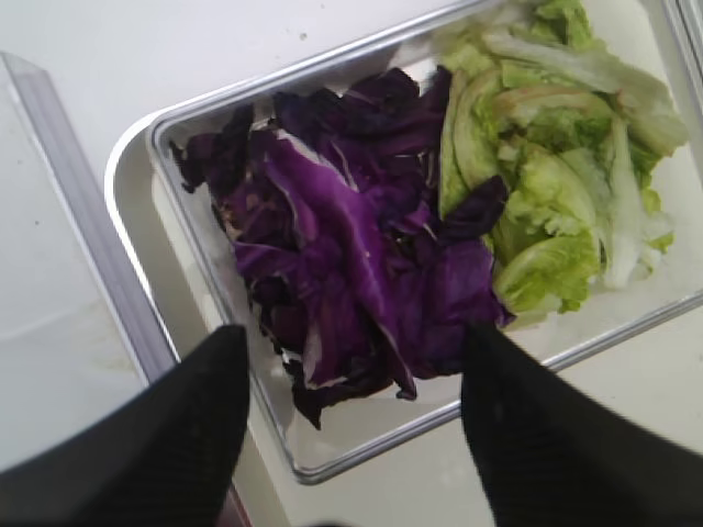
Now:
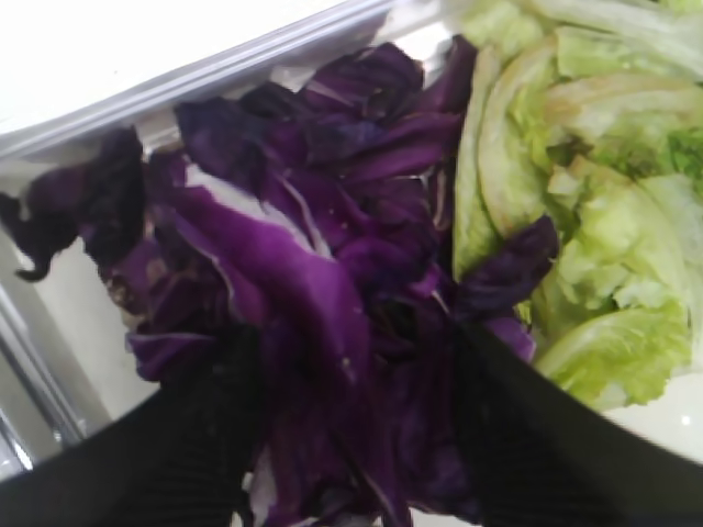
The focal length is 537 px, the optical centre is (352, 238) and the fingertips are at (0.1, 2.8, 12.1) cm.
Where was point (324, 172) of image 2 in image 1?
[356, 140]
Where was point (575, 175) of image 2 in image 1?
[513, 146]
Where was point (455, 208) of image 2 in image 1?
[439, 171]
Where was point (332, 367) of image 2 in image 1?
[357, 262]
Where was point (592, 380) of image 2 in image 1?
[535, 289]
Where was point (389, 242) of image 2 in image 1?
[395, 187]
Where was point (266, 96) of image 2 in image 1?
[322, 97]
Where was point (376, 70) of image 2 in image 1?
[388, 85]
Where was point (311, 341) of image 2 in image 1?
[345, 246]
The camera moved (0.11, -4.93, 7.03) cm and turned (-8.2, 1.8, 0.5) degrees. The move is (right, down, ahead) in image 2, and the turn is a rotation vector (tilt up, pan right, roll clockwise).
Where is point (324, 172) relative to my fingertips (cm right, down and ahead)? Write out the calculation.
In image 1: (356, 140)
Lens distortion: small
Without the rotation = (356, 140) rotated by (8.2, -1.8, -0.5) degrees = (338, 58)
Shift in y = 58 - 172 = -114 px
Pixels from centre = 58 - 238 = -180 px
Depth = (focal length * move down - pixels from centre * move ahead) / shift = (537 * (-4.93) - (-180) * 7.03) / (-114) = (-2647.41 - (-1265.4)) / (-114) = -1382.01 / (-114) = 12.1 cm
Right of the camera = (x - centre x) * depth / focal length = (324 - 352) * 12.1 / 537 = -0.6 cm
Down from the camera = (y - centre y) * depth / focal length = (172 - 238) * 12.1 / 537 = -1.5 cm
Offset = (right, down, depth) - fingertips = (-0.6, -1.5, 12.1) - (0.1, 2.8, 12.1) = (-0.7, -4.3, 0.0) cm
Is that point where the fingertips would close? no
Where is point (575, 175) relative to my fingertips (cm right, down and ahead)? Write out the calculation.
In image 1: (513, 146)
Lens distortion: small
Without the rotation = (513, 146) rotated by (8.2, -1.8, -0.5) degrees = (499, 64)
Shift in y = 64 - 175 = -111 px
Pixels from centre = 64 - 238 = -174 px
Depth = (focal length * move down - pixels from centre * move ahead) / shift = (537 * (-4.93) - (-174) * 7.03) / (-111) = (-2647.41 - (-1223.22)) / (-111) = -1424.19 / (-111) = 12.8 cm
Right of the camera = (x - centre x) * depth / focal length = (575 - 352) * 12.8 / 537 = 5.3 cm
Down from the camera = (y - centre y) * depth / focal length = (175 - 238) * 12.8 / 537 = -1.5 cm
Offset = (right, down, depth) - fingertips = (5.3, -1.5, 12.8) - (0.1, 2.8, 12.1) = (5.2, -4.3, 0.7) cm
Is that point where the fingertips would close? no
